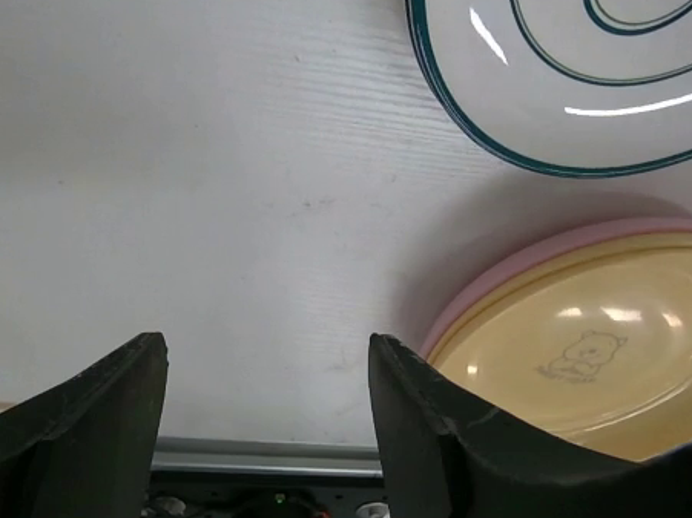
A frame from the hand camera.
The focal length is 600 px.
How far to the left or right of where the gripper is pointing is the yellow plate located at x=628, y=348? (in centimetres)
right 20.9 centimetres
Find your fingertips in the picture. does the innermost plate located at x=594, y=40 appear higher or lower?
higher
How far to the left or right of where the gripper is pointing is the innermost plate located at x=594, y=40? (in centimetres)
right 12.1 centimetres
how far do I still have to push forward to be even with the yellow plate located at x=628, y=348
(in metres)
0.109 metres
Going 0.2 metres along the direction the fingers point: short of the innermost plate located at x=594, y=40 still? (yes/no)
no
